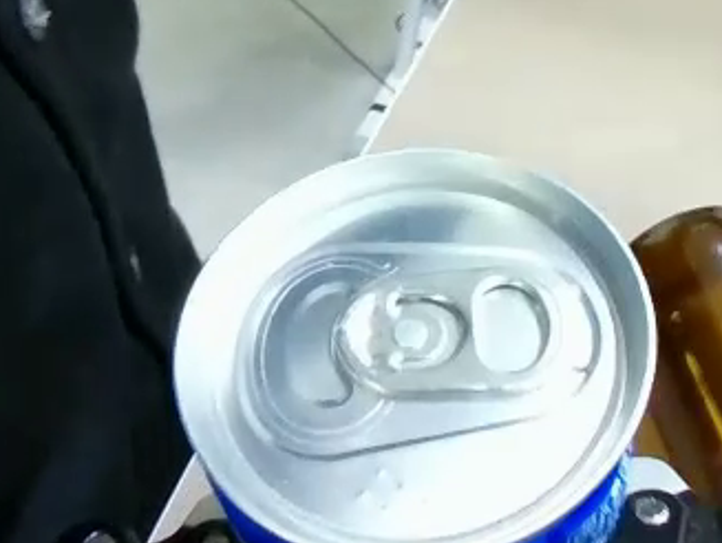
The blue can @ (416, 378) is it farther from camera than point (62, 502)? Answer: no
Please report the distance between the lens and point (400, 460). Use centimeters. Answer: It's 9.4 centimeters away.
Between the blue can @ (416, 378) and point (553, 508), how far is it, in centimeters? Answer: Straight line: 2.3 centimeters.
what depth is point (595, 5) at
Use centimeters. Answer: That's 36.4 centimeters.
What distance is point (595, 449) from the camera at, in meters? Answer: Looks like 0.092 meters.
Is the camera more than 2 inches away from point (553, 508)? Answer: yes
